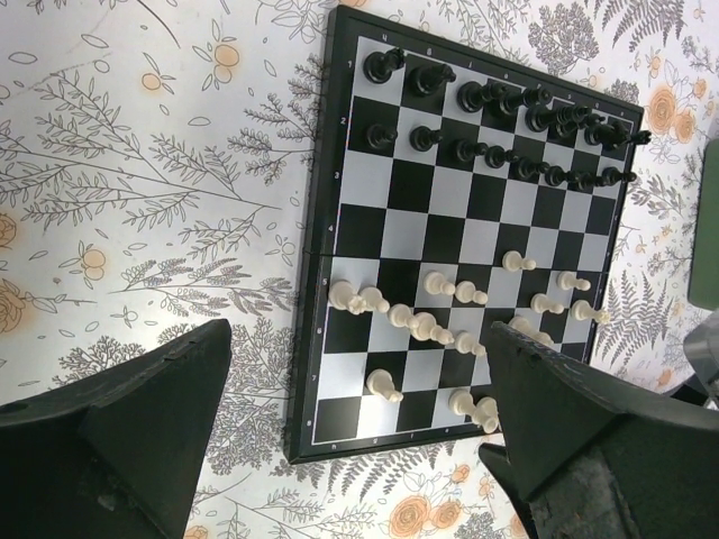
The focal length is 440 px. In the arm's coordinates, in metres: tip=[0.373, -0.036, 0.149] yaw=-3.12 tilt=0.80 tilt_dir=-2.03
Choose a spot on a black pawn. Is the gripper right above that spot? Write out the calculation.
Black pawn: pixel (422, 137)
Going straight down, the gripper lands at: (261, 268)
Gap right in the picture ≈ 0.099 m
Gap up in the picture ≈ 0.082 m
Picture right, in the arm's axes = (cos(yaw), sin(yaw)) = (cos(-3.12), sin(-3.12)) = (-1.000, -0.022)
Picture up, in the arm's axes = (-sin(yaw), cos(yaw)) = (0.022, -1.000)
Move = gap right × picture right + gap up × picture up = 0.099 × (-1.000, -0.022) + 0.082 × (0.022, -1.000) = (-0.097, -0.084) m
New position = tip + move = (0.373, -0.036) + (-0.097, -0.084) = (0.276, -0.120) m
Length of the move = √((-0.097)² + (-0.084)²) = 0.128 m
Lined up (within 0.02 m)? 0.128 ≥ 0.02, so no
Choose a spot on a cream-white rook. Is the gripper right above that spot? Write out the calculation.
Cream-white rook: pixel (582, 311)
Going straight down, the gripper lands at: (261, 268)
Gap right in the picture ≈ 0.265 m
Gap up in the picture ≈ -0.049 m
Picture right, in the arm's axes = (cos(yaw), sin(yaw)) = (cos(-3.12), sin(-3.12)) = (-1.000, -0.022)
Picture up, in the arm's axes = (-sin(yaw), cos(yaw)) = (0.022, -1.000)
Move = gap right × picture right + gap up × picture up = 0.265 × (-1.000, -0.022) + (-0.049) × (0.022, -1.000) = (-0.266, 0.043) m
New position = tip + move = (0.373, -0.036) + (-0.266, 0.043) = (0.107, 0.007) m
Length of the move = √((-0.266)² + 0.043²) = 0.269 m
Lined up (within 0.02 m)? 0.269 ≥ 0.02, so no
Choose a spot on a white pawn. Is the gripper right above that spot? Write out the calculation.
White pawn: pixel (380, 384)
Going straight down, the gripper lands at: (261, 268)
Gap right in the picture ≈ 0.073 m
Gap up in the picture ≈ -0.080 m
Picture right, in the arm's axes = (cos(yaw), sin(yaw)) = (cos(-3.12), sin(-3.12)) = (-1.000, -0.022)
Picture up, in the arm's axes = (-sin(yaw), cos(yaw)) = (0.022, -1.000)
Move = gap right × picture right + gap up × picture up = 0.073 × (-1.000, -0.022) + (-0.080) × (0.022, -1.000) = (-0.075, 0.078) m
New position = tip + move = (0.373, -0.036) + (-0.075, 0.078) = (0.298, 0.042) m
Length of the move = √((-0.075)² + 0.078²) = 0.108 m
Lined up (within 0.02 m)? 0.108 ≥ 0.02, so no
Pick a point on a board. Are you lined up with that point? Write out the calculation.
Board: pixel (398, 213)
Going straight down, the gripper lands at: (261, 268)
Gap right in the picture ≈ 0.086 m
Gap up in the picture ≈ 0.034 m
Picture right, in the arm's axes = (cos(yaw), sin(yaw)) = (cos(-3.12), sin(-3.12)) = (-1.000, -0.022)
Picture up, in the arm's axes = (-sin(yaw), cos(yaw)) = (0.022, -1.000)
Move = gap right × picture right + gap up × picture up = 0.086 × (-1.000, -0.022) + 0.034 × (0.022, -1.000) = (-0.085, -0.036) m
New position = tip + move = (0.373, -0.036) + (-0.085, -0.036) = (0.288, -0.072) m
Length of the move = √((-0.085)² + (-0.036)²) = 0.092 m
Lined up (within 0.02 m)? 0.092 ≥ 0.02, so no
